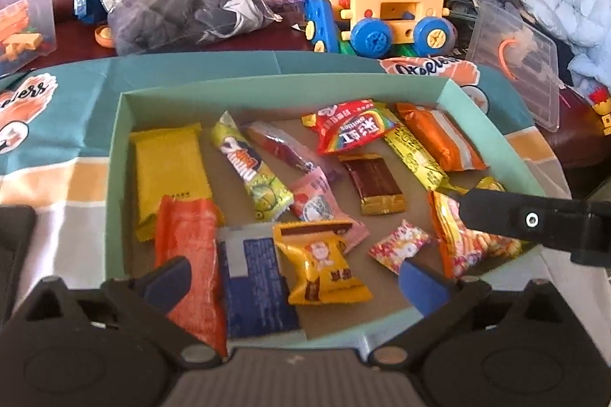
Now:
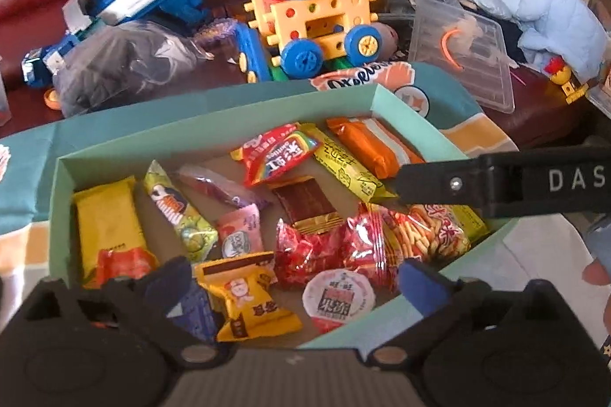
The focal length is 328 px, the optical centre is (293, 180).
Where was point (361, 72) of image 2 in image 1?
[429, 63]
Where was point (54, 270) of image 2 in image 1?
[109, 209]
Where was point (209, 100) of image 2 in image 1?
[279, 62]
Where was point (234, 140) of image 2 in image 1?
[307, 105]
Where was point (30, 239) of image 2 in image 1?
[75, 175]
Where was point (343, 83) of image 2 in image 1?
[410, 70]
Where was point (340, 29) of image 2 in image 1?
[410, 16]
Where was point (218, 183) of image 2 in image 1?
[291, 146]
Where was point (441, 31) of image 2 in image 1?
[500, 38]
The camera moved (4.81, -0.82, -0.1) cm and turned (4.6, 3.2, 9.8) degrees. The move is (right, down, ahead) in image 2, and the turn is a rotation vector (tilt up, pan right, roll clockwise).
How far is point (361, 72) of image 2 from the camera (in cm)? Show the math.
In image 1: (429, 63)
Lens distortion: too large to triangulate
Depth ≈ 47.0 cm
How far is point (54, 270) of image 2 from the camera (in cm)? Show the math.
In image 1: (109, 209)
Lens distortion: too large to triangulate
Depth ≈ 18.7 cm
